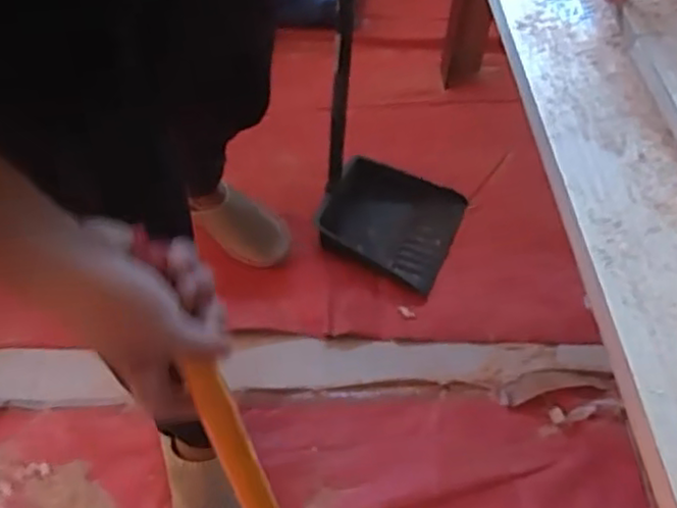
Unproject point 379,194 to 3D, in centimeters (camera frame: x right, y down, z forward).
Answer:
(8.9, -13.0, 156.4)

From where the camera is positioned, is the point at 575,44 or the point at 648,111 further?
the point at 575,44

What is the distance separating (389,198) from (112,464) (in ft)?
2.593

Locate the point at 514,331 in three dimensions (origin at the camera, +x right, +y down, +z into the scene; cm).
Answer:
(34.3, 15.1, 139.0)

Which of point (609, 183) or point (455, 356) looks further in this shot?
point (455, 356)

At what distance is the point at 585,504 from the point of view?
1.137 meters

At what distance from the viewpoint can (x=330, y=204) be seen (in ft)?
4.769

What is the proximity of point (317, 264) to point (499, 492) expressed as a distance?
53.6 centimetres

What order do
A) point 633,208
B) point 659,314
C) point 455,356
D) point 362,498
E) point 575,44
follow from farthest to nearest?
point 455,356, point 362,498, point 575,44, point 633,208, point 659,314

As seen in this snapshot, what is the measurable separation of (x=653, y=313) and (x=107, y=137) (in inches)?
15.73

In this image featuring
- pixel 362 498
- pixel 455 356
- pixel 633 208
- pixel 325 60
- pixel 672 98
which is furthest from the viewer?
pixel 325 60

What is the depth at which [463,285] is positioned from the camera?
1499 millimetres

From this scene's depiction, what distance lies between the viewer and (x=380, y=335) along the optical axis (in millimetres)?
1331

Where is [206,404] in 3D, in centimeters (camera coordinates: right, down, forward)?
(-9.0, 10.2, 47.2)

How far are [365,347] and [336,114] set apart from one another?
0.433 m

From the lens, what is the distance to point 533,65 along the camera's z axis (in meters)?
0.544

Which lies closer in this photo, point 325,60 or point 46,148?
point 46,148

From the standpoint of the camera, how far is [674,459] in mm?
344

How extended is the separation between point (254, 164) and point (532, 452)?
82.7 cm

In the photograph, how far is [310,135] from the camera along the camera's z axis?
1517mm

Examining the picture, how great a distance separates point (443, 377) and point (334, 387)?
0.645 ft

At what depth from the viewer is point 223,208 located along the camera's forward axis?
1.321 meters

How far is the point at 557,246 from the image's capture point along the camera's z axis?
5.082 ft
